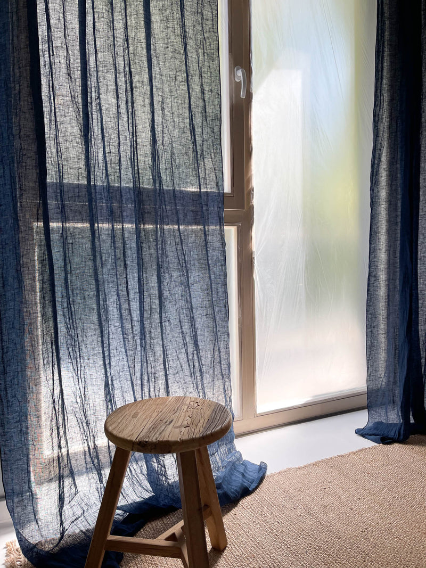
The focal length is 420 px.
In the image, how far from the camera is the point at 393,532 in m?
1.30

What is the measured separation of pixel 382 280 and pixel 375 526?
3.59 feet

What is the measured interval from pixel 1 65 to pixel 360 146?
1660 millimetres

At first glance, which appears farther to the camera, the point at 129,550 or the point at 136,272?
the point at 136,272

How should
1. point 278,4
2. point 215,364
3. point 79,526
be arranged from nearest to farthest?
point 79,526 → point 215,364 → point 278,4

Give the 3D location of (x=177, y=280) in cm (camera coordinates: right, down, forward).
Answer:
(-13, -1, 148)

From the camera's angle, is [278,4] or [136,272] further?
[278,4]

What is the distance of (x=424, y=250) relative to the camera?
201cm

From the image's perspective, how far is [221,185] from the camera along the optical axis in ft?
5.08

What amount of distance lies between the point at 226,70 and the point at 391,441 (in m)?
1.81

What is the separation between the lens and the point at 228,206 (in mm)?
1808

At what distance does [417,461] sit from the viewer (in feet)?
5.71

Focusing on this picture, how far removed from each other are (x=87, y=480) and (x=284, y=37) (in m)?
1.98

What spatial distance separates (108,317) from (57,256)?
0.25 metres

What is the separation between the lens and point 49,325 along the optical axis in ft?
4.19

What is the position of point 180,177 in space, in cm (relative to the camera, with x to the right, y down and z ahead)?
(-11, -38, 148)

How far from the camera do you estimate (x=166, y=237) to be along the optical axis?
1.46 m

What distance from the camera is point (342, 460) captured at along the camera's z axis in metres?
1.74

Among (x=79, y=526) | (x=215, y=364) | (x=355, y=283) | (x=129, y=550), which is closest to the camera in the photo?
(x=129, y=550)

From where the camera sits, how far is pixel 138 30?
4.52 ft

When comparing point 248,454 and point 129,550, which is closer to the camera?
point 129,550

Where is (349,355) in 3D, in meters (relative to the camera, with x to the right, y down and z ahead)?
(0.72, 0.38, 2.20)

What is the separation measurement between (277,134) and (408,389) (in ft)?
4.44
